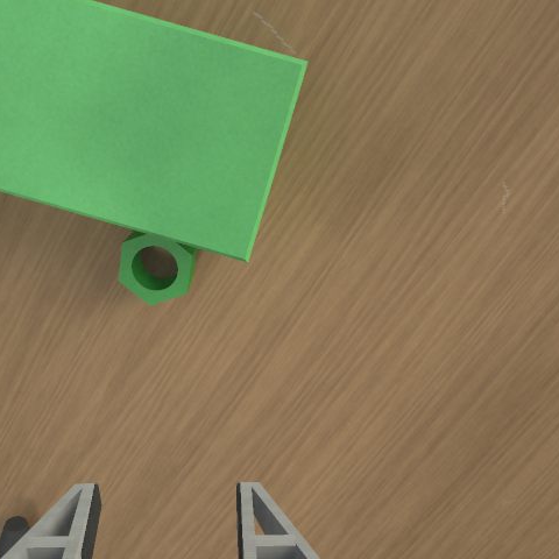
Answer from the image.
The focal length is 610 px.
How far must the end effector move forward until its tips are level with the block? About 2.1 inches, forward only.
How far apart are the jaw tips and the nut? About 2.7 inches.
How far left/right must the TCP travel to sit in line with the block? Approximately 0.8 inches to the left.
Is the robot's tool lined up with the spot at pixel x=104, y=411, allowing 1 inch of error? No.
How much left-right adjustment before the fingers are lined up with the spot at pixel x=516, y=356? 3.7 inches to the right, roughly.
Could you estimate how far the spot at pixel x=518, y=235 is from the camera? About 6.4 inches.
